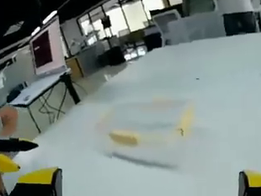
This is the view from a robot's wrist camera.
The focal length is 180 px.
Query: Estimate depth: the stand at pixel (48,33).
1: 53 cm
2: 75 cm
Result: 2
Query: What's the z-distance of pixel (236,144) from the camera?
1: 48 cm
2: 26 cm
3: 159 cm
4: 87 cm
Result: 2
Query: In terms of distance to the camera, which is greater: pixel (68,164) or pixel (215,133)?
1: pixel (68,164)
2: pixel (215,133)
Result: 1
